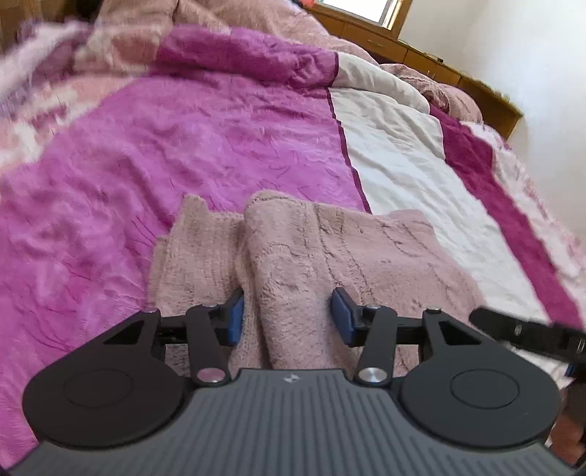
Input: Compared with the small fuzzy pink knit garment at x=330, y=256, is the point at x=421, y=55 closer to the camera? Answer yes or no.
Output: No
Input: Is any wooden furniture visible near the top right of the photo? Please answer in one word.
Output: Yes
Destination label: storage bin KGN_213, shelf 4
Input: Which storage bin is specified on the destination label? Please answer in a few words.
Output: KGN_213
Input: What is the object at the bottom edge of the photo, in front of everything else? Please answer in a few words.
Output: A black gripper
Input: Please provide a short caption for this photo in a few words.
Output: Gripper at soft fabric on bed
